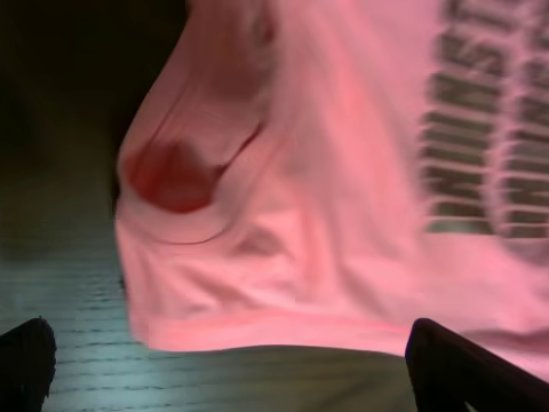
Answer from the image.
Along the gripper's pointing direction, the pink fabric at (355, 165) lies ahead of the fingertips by 4.5 inches.
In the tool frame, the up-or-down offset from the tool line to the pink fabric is 0.2 inches up.
